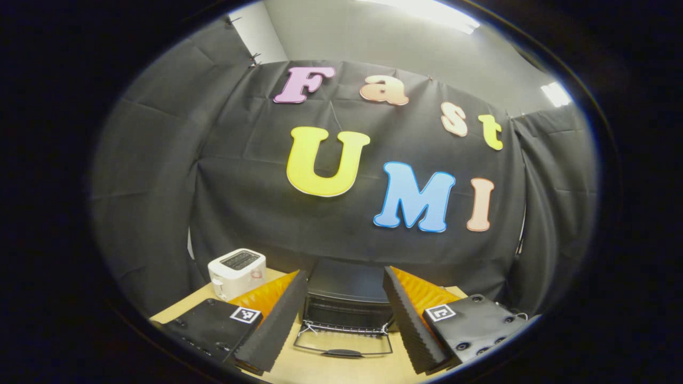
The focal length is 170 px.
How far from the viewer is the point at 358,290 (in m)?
0.417

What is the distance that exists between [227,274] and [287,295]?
0.449 meters

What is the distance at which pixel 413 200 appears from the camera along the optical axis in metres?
0.704

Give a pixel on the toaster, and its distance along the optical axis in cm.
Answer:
(236, 272), 40.3 cm

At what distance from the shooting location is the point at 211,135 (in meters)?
0.679

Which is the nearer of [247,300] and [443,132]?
[247,300]

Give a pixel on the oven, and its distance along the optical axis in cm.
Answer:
[347,298], 36.9 cm

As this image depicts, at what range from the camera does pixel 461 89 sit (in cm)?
71.7

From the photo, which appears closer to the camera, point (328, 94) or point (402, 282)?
point (402, 282)

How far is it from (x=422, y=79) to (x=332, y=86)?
579 millimetres

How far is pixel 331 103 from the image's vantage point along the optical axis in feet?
2.454

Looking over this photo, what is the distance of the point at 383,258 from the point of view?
0.705m

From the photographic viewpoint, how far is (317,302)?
430 millimetres

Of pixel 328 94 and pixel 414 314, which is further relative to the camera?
pixel 328 94

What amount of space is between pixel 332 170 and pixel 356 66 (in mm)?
788

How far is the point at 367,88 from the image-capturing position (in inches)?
29.32

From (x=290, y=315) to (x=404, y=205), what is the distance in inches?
27.23

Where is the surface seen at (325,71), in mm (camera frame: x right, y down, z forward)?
(-100, -861, 770)

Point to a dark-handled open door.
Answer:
(342, 345)

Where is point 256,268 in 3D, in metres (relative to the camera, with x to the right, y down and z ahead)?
(-0.300, 0.287, 0.495)
